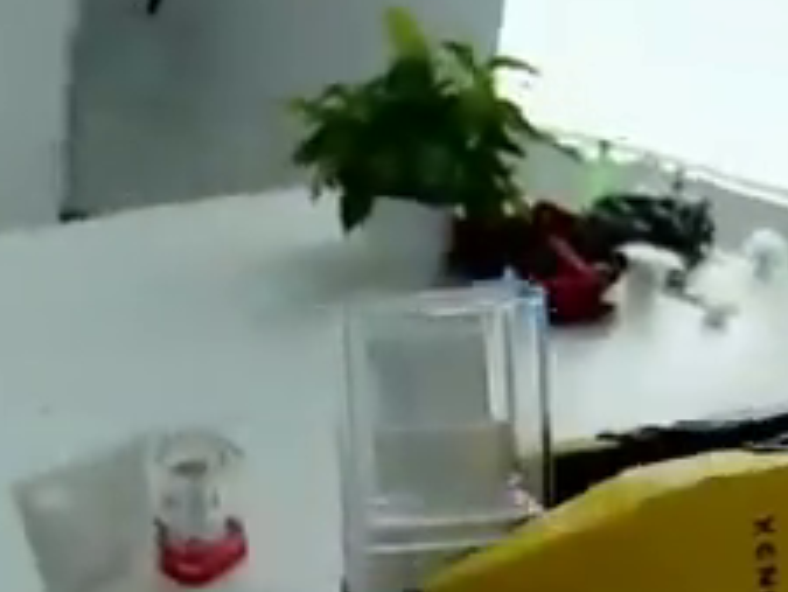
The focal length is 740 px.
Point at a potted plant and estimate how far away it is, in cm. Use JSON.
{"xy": [418, 145], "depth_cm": 91.1}
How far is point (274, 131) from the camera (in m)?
2.747
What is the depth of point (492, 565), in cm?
8.1
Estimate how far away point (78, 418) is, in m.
0.595
